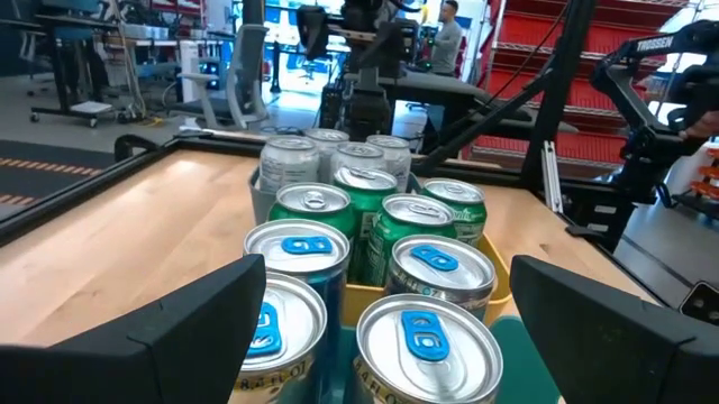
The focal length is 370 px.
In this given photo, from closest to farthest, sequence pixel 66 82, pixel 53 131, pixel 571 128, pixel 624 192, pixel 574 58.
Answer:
pixel 574 58, pixel 624 192, pixel 571 128, pixel 53 131, pixel 66 82

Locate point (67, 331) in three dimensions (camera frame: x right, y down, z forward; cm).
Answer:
(-23.6, 10.1, 28.9)

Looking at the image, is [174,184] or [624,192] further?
[624,192]

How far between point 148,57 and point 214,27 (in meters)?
0.81

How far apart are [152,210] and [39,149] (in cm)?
323.5

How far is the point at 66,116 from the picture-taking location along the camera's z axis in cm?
364.2

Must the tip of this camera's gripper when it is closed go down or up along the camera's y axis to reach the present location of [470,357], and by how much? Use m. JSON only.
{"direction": "down", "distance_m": 0.036}

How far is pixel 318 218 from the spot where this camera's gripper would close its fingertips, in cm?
15.6

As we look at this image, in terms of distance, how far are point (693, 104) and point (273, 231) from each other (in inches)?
33.32

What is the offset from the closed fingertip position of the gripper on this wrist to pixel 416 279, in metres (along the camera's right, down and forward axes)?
(0.015, 0.016, 0.063)

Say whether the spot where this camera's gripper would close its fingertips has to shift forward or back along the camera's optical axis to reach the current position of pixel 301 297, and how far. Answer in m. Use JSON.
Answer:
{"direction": "forward", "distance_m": 0.042}

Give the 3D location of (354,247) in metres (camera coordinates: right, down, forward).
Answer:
(-0.007, 0.035, 0.302)

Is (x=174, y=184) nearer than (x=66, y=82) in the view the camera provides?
Yes

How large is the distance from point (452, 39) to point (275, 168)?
3.48m

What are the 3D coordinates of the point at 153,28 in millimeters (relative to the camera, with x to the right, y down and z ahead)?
(-2211, -1872, 3806)

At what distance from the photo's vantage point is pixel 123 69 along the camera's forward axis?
376.1 cm

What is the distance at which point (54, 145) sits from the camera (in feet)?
9.55

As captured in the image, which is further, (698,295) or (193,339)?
(698,295)

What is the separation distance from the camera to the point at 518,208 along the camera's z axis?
2.225 feet

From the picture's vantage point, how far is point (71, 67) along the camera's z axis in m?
3.54

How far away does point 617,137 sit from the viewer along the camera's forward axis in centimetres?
294.2

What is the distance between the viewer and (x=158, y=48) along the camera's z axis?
161.86 inches

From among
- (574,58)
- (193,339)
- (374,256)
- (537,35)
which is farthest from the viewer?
(537,35)

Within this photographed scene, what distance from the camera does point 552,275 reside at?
89mm

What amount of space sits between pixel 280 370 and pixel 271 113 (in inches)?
139.49

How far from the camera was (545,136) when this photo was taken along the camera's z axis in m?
0.75

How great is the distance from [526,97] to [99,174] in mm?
777
